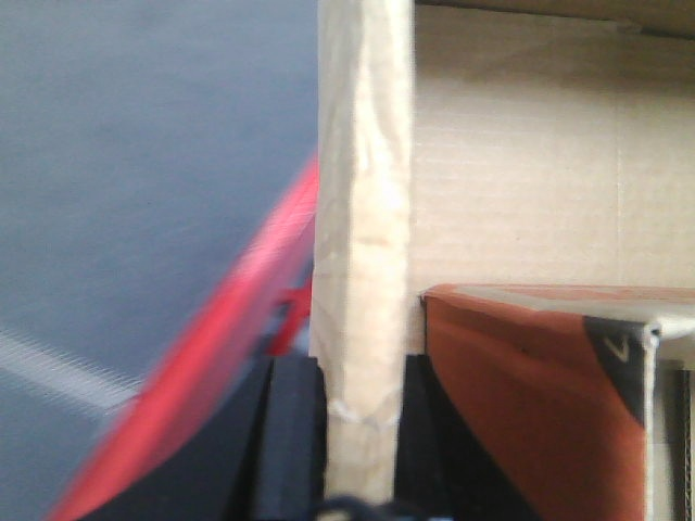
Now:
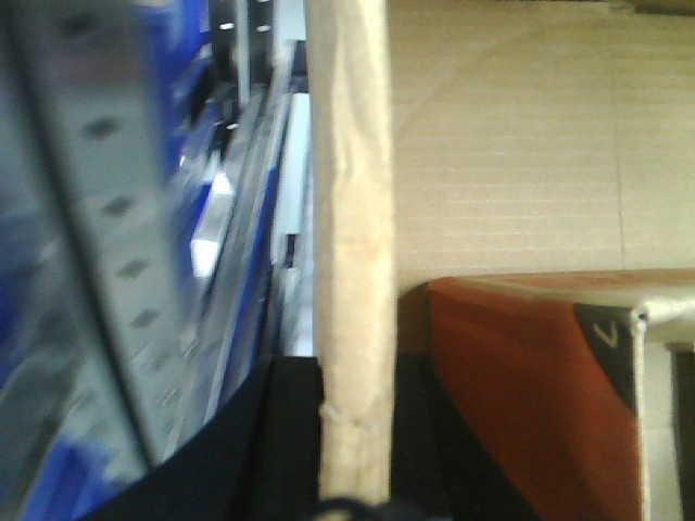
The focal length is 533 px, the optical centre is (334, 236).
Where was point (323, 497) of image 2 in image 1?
[327, 495]
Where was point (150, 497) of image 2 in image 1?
on the gripper
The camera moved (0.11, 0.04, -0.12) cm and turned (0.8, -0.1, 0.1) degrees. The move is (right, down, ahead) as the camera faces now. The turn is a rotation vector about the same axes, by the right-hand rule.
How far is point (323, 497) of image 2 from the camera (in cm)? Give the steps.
In image 1: (327, 495)
Lens distortion: small
With the camera's turn undone = (327, 495) rotated by (-0.8, 0.1, -0.1) degrees = (328, 504)
Parallax in y = 504 - 497 = 7 px, too small to triangulate
Estimated depth ≈ 7.0 cm
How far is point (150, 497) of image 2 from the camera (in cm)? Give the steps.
In image 1: it moves with the camera, so can't triangulate
Estimated depth ≈ 6.6 cm
